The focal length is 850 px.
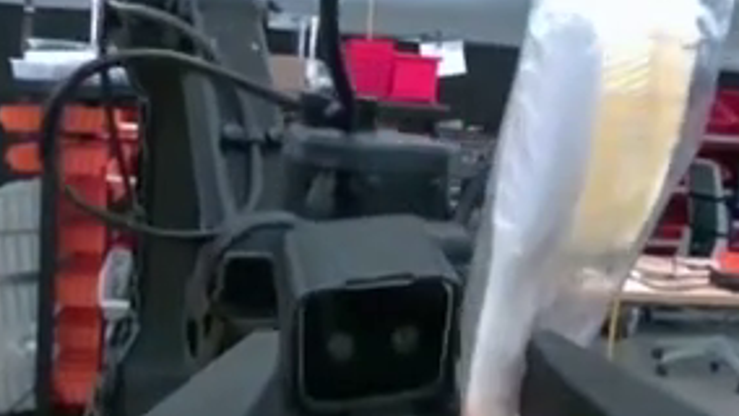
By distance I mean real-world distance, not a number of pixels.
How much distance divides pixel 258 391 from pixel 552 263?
4.2 cm

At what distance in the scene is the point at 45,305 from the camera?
8.326ft

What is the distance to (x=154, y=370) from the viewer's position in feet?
1.759

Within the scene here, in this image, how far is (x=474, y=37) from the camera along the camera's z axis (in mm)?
5259

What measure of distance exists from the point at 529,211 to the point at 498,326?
0.60 inches

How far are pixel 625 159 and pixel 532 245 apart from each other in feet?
0.050

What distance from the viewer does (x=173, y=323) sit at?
1.758ft

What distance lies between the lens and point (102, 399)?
1.786 ft

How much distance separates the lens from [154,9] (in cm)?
46.2

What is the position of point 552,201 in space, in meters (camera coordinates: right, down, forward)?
(0.022, -0.001, 0.104)

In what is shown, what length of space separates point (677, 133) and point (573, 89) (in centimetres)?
1.5

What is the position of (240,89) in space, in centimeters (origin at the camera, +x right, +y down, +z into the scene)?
(-6.5, -5.9, 42.0)

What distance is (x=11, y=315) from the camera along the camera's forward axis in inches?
101.94

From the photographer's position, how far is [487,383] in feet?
0.359

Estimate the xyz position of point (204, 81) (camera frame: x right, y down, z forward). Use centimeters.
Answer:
(-8.5, -6.4, 42.3)

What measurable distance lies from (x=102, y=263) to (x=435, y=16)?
322.8cm

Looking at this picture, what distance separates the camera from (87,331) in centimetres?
259.5
